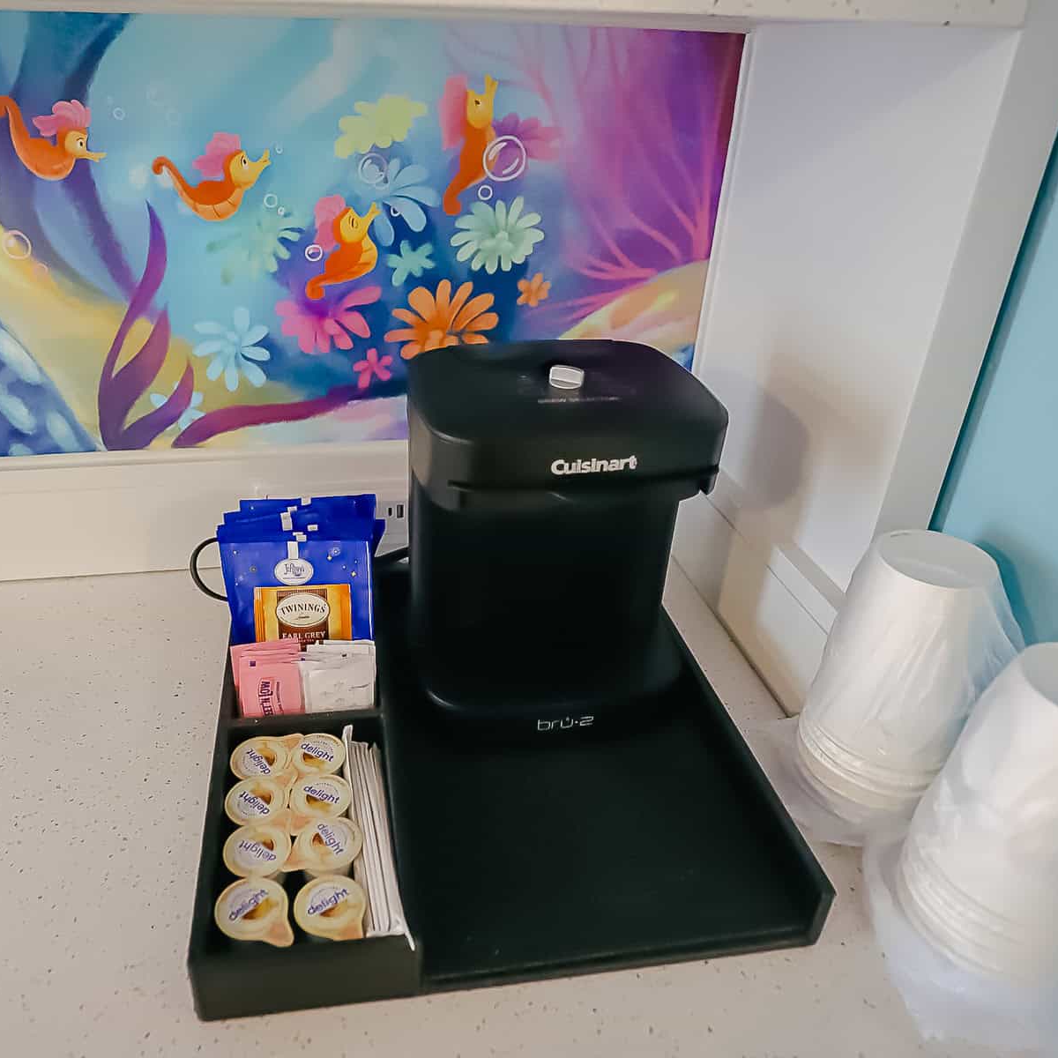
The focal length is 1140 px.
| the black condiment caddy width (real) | 30 cm. |
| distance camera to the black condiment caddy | 57 cm. |
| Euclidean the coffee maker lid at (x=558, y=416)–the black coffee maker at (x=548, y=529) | 8 cm. |
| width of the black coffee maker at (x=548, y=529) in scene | 14 cm. |
